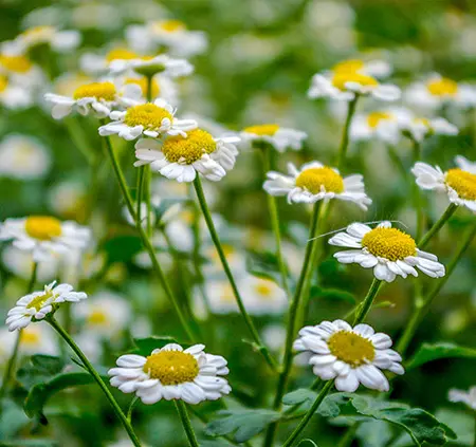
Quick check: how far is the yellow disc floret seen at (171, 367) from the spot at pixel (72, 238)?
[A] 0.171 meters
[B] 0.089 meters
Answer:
B
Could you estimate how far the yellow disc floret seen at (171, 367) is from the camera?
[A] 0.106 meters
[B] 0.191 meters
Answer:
B
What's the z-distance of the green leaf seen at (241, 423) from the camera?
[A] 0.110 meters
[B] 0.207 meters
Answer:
B
